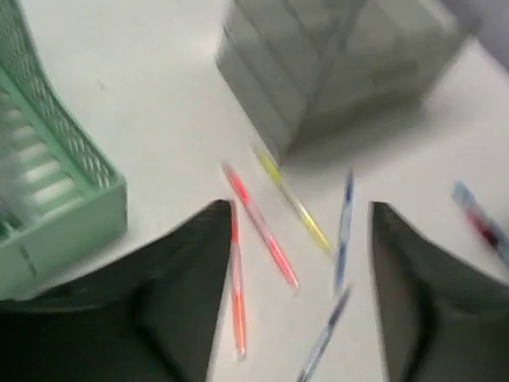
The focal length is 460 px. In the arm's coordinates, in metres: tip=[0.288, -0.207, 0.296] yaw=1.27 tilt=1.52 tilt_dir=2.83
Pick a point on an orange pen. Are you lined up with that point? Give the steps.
Orange pen: at (238, 296)
Going straight down, the gripper lands at: (190, 380)
Error right in the image: about 0.031 m
Error up in the image: about 0.073 m
Image right, in the arm's axes = (cos(yaw), sin(yaw)) = (cos(1.27), sin(1.27)) = (0.296, 0.955)
Image up, in the arm's axes = (-sin(yaw), cos(yaw)) = (-0.955, 0.296)
Move = error right * image right + error up * image up = 0.031 * (0.296, 0.955) + 0.073 * (-0.955, 0.296) = (-0.061, 0.051) m
New position = tip + move = (0.288, -0.207) + (-0.061, 0.051) = (0.227, -0.156) m
Distance to move = sqrt((-0.061)^2 + 0.051^2) = 0.080 m
Lined up (within 0.02 m)? 0.080 >= 0.02, so no
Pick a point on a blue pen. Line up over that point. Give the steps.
Blue pen: at (320, 345)
Going straight down, the gripper lands at: (190, 380)
Error right in the image: about 0.112 m
Error up in the image: about 0.039 m
Image right, in the arm's axes = (cos(yaw), sin(yaw)) = (cos(1.27), sin(1.27)) = (0.296, 0.955)
Image up, in the arm's axes = (-sin(yaw), cos(yaw)) = (-0.955, 0.296)
Move = error right * image right + error up * image up = 0.112 * (0.296, 0.955) + 0.039 * (-0.955, 0.296) = (-0.004, 0.119) m
New position = tip + move = (0.288, -0.207) + (-0.004, 0.119) = (0.284, -0.088) m
Distance to move = sqrt((-0.004)^2 + 0.119^2) = 0.119 m
Already lined up (within 0.02 m)? 0.119 >= 0.02, so no
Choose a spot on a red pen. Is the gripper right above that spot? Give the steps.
Red pen: at (235, 182)
Going straight down, the gripper lands at: (190, 380)
Error right in the image: about 0.014 m
Error up in the image: about 0.195 m
Image right, in the arm's axes = (cos(yaw), sin(yaw)) = (cos(1.27), sin(1.27)) = (0.296, 0.955)
Image up, in the arm's axes = (-sin(yaw), cos(yaw)) = (-0.955, 0.296)
Move = error right * image right + error up * image up = 0.014 * (0.296, 0.955) + 0.195 * (-0.955, 0.296) = (-0.182, 0.071) m
New position = tip + move = (0.288, -0.207) + (-0.182, 0.071) = (0.106, -0.136) m
Distance to move = sqrt((-0.182)^2 + 0.071^2) = 0.195 m
Lined up (within 0.02 m)? 0.195 >= 0.02, so no
